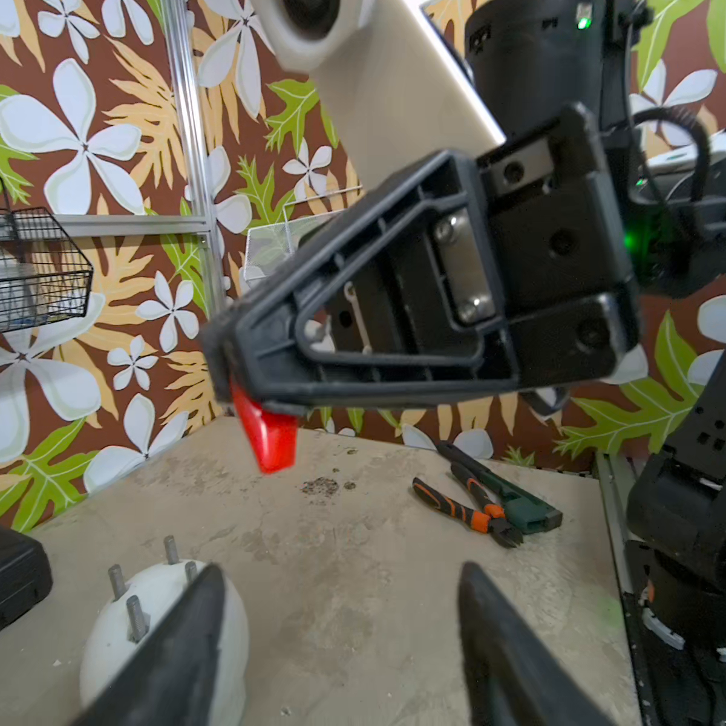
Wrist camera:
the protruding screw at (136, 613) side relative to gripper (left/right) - Left.
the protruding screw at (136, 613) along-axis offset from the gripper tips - 4.2 in.
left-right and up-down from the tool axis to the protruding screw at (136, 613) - 5.5 in to the left, 7.0 in down.
